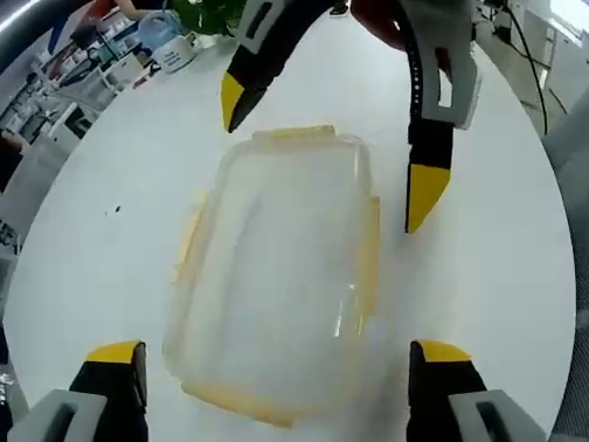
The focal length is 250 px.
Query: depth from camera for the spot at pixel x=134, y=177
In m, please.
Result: 0.335
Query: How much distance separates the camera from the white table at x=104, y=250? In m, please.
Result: 0.275
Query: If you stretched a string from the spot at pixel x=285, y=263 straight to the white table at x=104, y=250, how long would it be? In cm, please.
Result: 27.3
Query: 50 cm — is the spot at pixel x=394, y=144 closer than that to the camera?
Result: yes
